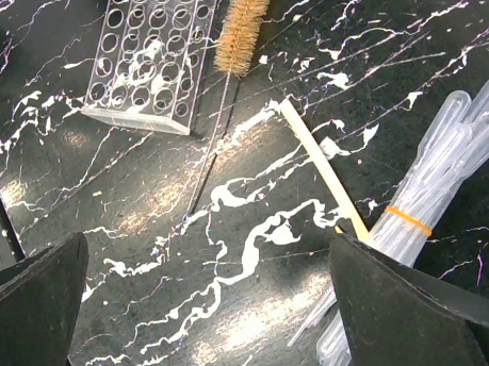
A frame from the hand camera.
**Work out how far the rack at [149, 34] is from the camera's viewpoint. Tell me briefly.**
The depth of the rack at [149, 34] is 0.328 m.

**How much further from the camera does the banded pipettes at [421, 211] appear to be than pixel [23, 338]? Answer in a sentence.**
The camera's distance to the banded pipettes at [421, 211] is greater than its distance to pixel [23, 338] by 0.133 m.

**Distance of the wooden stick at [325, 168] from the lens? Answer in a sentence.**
The camera is separated from the wooden stick at [325, 168] by 0.266 m.

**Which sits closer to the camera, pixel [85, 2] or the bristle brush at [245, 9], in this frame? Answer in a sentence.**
Between the bristle brush at [245, 9] and pixel [85, 2], the nearer to the camera turns out to be the bristle brush at [245, 9].

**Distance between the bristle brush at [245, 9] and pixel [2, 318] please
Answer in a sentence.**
Measured point to point, the bristle brush at [245, 9] and pixel [2, 318] are 0.257 m apart.

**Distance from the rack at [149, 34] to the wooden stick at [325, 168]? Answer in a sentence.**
The Euclidean distance from the wooden stick at [325, 168] to the rack at [149, 34] measures 0.178 m.

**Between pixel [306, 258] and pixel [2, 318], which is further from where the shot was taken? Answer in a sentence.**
Of the two, pixel [2, 318] and pixel [306, 258], the farther is pixel [306, 258].

